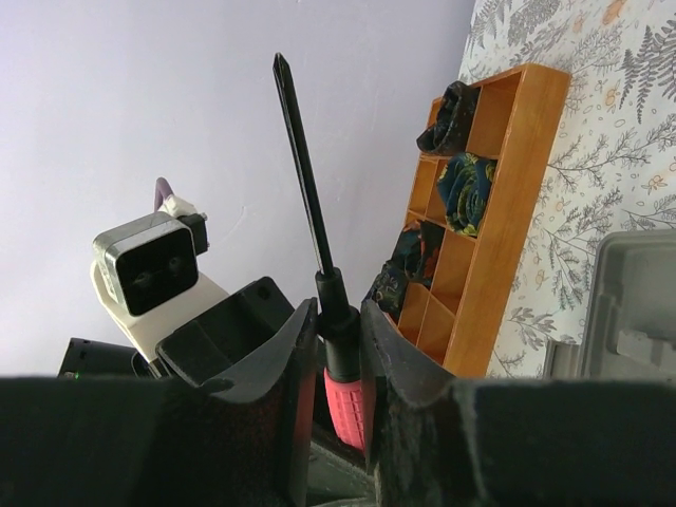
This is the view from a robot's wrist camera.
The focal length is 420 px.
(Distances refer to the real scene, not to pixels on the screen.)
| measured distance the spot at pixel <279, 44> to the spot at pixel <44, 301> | 23.5 in |
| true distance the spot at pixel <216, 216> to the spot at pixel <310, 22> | 14.2 in |
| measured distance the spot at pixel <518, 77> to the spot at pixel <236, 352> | 15.0 in |
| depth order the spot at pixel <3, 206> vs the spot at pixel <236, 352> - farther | the spot at pixel <3, 206> |
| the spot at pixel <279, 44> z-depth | 26.7 in |
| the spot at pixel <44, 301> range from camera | 28.0 in |
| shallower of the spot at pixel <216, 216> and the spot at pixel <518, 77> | the spot at pixel <518, 77> |
